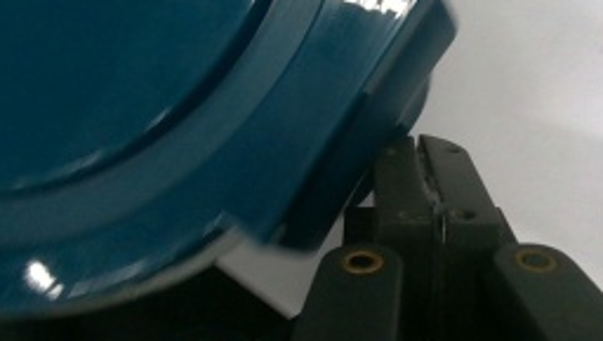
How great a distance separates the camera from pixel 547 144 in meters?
0.133

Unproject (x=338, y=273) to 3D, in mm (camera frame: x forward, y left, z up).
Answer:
(69, -5, -14)

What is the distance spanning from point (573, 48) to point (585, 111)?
0.061ft

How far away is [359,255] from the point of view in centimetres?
7.3

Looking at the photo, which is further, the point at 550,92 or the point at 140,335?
the point at 140,335

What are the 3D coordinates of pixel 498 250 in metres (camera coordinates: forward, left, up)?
(0.071, -0.028, -0.012)

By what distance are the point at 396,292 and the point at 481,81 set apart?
0.095 m

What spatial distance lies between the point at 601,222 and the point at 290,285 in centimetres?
9.0

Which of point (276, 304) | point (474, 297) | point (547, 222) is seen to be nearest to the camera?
point (474, 297)

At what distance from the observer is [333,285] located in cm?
6.7

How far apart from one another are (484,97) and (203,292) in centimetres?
10.7

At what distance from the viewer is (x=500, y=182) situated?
13.6cm

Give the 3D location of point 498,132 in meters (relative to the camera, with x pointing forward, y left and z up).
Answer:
(0.138, -0.055, 0.011)

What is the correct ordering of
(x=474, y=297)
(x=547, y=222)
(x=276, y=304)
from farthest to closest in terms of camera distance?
(x=276, y=304), (x=547, y=222), (x=474, y=297)

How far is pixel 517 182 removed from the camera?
0.135m

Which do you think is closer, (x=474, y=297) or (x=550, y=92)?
(x=474, y=297)

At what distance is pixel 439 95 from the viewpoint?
0.144 meters

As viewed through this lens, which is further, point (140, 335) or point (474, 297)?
point (140, 335)

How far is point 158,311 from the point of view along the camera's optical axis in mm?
178

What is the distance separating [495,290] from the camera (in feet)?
0.216

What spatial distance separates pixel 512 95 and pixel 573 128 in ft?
0.062

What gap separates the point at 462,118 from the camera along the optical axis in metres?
0.142

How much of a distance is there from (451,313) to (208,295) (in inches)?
4.29
